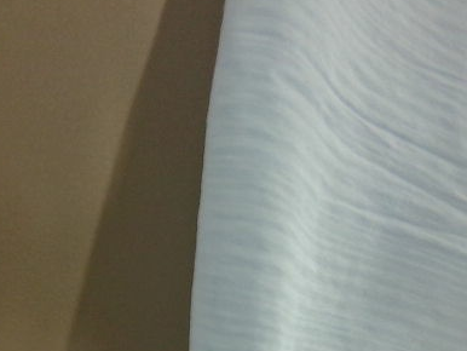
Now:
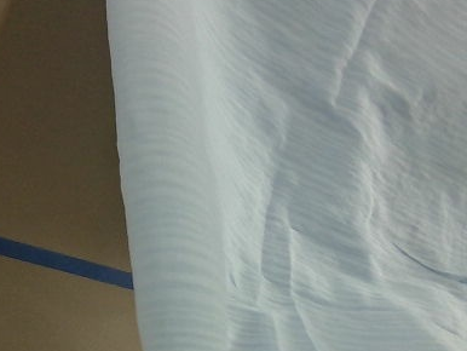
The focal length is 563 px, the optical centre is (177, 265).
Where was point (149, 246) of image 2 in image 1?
moved
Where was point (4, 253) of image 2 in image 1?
out of view
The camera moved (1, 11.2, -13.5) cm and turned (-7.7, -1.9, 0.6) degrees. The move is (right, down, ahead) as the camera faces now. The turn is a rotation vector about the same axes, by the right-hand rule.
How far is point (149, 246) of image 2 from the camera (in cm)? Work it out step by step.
Match in image 1: it moved, so can't triangulate
Estimated depth ≈ 18.4 cm
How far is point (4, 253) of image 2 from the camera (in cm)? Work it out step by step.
Match in image 1: out of view, so can't triangulate
Estimated depth ≈ 31.8 cm
